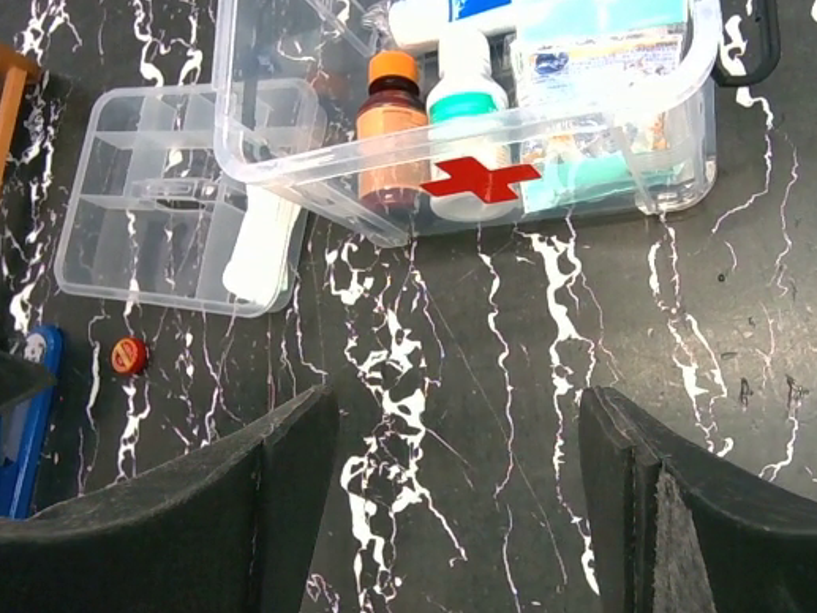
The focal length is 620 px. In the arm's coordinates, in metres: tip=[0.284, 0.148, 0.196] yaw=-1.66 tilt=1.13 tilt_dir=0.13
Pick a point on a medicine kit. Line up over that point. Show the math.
Medicine kit: pixel (482, 180)
Spot straight below the gripper: (613, 426)
Offset right in the picture ~ -0.043 m
Offset up in the picture ~ 0.112 m
Picture right, in the arm's axes = (cos(yaw), sin(yaw)) = (cos(-1.66), sin(-1.66)) = (-0.089, -0.996)
Picture up, in the arm's axes = (-sin(yaw), cos(yaw)) = (0.996, -0.089)
Move = offset right * picture right + offset up * picture up = -0.043 * (-0.089, -0.996) + 0.112 * (0.996, -0.089) = (0.115, 0.033) m
New position = tip + move = (0.284, 0.148) + (0.115, 0.033) = (0.399, 0.181) m
Length of the move = sqrt(0.115**2 + 0.033**2) = 0.120 m
Lined up already (within 0.02 m)? 0.120 >= 0.02, so no
